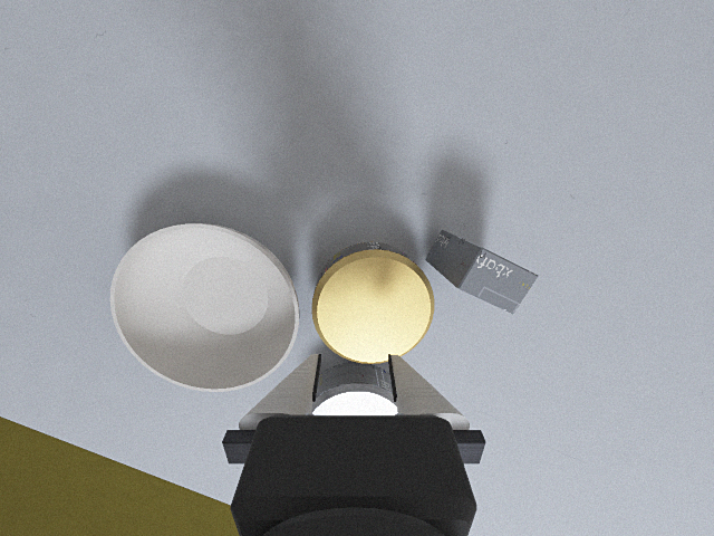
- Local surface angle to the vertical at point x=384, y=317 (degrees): 90°
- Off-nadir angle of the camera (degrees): 16°
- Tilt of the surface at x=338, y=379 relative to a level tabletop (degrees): 90°
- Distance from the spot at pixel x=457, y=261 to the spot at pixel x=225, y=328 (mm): 178 mm
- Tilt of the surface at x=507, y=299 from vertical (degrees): 90°
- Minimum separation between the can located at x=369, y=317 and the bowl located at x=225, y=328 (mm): 8 mm
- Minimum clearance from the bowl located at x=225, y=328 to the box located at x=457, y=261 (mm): 95 mm
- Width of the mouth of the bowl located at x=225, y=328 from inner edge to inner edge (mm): 113 mm
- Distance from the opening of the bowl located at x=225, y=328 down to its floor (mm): 31 mm
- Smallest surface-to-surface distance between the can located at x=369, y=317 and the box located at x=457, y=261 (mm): 8 mm
